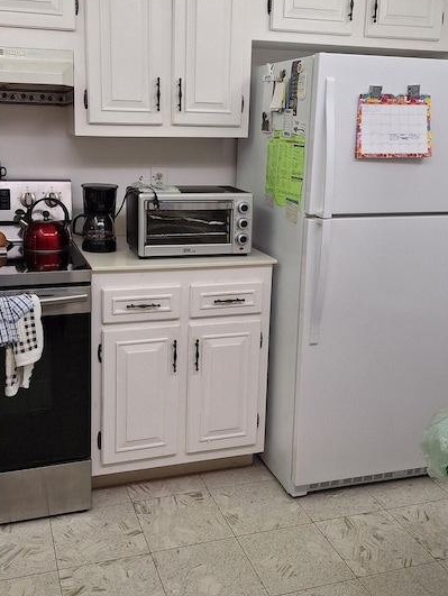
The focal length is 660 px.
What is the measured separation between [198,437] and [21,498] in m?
0.72

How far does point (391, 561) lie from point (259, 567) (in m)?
0.47

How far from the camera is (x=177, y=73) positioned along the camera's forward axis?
2.70 meters

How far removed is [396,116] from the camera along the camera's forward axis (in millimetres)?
2415

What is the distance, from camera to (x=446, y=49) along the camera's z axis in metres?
3.06

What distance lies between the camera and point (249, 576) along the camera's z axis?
2.30m

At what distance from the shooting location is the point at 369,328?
2.64 m

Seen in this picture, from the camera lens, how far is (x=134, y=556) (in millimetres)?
2373

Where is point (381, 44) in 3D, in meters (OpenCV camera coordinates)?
(0.71, -1.15, 2.93)

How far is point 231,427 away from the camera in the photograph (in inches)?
110

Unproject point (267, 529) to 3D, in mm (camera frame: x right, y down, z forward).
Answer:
(162, 860, 2554)

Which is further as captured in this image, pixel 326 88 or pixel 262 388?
pixel 262 388

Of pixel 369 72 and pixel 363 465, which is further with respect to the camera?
pixel 363 465

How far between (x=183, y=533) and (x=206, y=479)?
0.38 metres

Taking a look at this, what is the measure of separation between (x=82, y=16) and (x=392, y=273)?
5.19 feet

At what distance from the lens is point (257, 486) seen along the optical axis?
2837 millimetres

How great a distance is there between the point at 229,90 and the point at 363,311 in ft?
3.58

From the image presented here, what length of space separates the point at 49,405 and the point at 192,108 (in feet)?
4.40

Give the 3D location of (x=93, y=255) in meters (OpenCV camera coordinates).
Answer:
(-0.53, -0.17, 2.66)

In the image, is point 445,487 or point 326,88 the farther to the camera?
point 445,487

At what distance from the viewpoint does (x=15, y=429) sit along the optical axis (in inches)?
95.0
